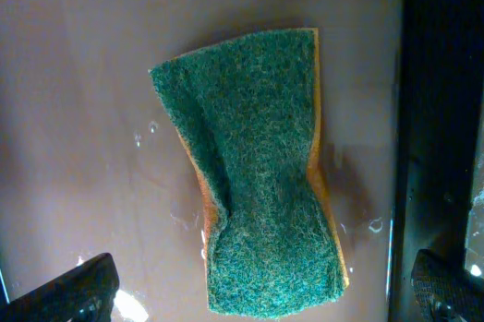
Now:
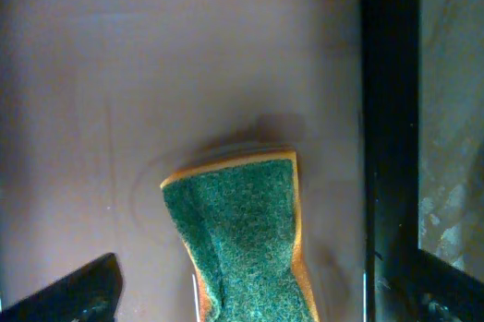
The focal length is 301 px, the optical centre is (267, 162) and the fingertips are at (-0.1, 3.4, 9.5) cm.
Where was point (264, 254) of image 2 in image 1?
[278, 151]
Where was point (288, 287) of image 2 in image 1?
[304, 195]
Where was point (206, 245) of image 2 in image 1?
[208, 144]
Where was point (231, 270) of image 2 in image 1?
[238, 172]
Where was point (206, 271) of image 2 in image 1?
[210, 174]
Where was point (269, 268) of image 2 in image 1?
[282, 170]
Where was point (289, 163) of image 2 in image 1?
[310, 34]
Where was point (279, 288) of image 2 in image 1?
[294, 195]
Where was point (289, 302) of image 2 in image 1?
[305, 211]
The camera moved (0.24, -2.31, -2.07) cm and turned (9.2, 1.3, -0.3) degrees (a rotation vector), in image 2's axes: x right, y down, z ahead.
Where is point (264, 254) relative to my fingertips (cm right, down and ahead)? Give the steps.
Match in image 1: (278, 151)
Lens distortion: small
Corrected for the turn = (278, 151) rotated by (-9.2, -1.3, 0.3) degrees = (271, 200)
Parallax in y = 200 - 254 = -54 px
Pixels from centre = 200 - 162 = 38 px
Depth = (focal length · move down - pixels from centre · move ahead) / parallax = (301 · (-2.31) - 38 · (-2.07)) / (-54) = (-695.31 - (-78.66)) / (-54) = -616.65 / (-54) = 11.4 cm
Right of the camera = (x - centre x) · depth / focal length = (264 - 267) · 11.4 / 301 = -0.1 cm
Down from the camera = (y - centre y) · depth / focal length = (254 - 162) · 11.4 / 301 = 3.5 cm
Offset = (right, down, depth) - fingertips = (-0.1, 3.5, 11.4) - (-0.1, 3.4, 9.5) = (0.0, 0.1, 1.9) cm
If I closed now, would that point be between the fingertips? no
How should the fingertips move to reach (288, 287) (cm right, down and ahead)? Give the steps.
Match in image 1: (304, 195)
Lens distortion: small
Corrected for the turn = (304, 195) rotated by (-9.2, -1.3, 0.3) degrees = (298, 245)
Parallax in y = 245 - 287 = -42 px
Pixels from centre = 245 - 162 = 83 px
Depth = (focal length · move down - pixels from centre · move ahead) / parallax = (301 · (-2.31) - 83 · (-2.07)) / (-42) = (-695.31 - (-171.81)) / (-42) = -523.5 / (-42) = 12.5 cm
Right of the camera = (x - centre x) · depth / focal length = (288 - 267) · 12.5 / 301 = 0.9 cm
Down from the camera = (y - centre y) · depth / focal length = (287 - 162) · 12.5 / 301 = 5.2 cm
Offset = (right, down, depth) - fingertips = (0.9, 5.2, 12.5) - (-0.1, 3.4, 9.5) = (1.0, 1.8, 3.0) cm
If I closed now, would that point be between the fingertips? no
